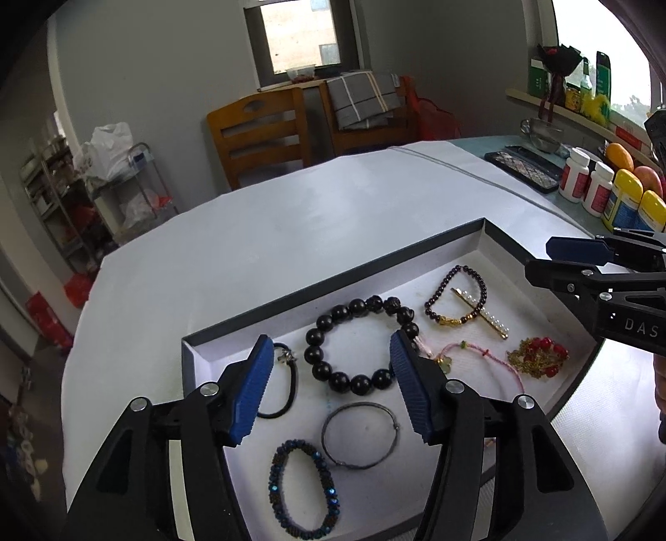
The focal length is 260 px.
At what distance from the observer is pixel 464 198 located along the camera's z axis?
319 millimetres

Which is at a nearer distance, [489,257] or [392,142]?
[489,257]

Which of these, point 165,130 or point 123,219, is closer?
point 165,130

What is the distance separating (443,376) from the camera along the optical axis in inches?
3.19

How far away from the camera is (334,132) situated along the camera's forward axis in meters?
0.941

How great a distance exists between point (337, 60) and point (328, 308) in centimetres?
129.1

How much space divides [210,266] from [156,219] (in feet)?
2.606

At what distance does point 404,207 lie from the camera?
318mm

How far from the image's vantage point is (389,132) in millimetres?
963

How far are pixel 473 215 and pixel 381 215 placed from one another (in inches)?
4.82

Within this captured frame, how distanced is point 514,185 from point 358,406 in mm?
413

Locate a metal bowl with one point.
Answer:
(541, 133)

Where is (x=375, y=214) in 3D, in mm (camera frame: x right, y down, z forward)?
(53, -76, 314)

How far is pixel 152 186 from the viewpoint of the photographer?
0.851m

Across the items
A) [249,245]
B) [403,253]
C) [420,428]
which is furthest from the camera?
[249,245]

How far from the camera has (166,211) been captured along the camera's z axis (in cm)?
89.7

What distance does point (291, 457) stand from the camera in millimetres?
136

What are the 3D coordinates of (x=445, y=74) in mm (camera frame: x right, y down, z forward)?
(489, -875, 782)
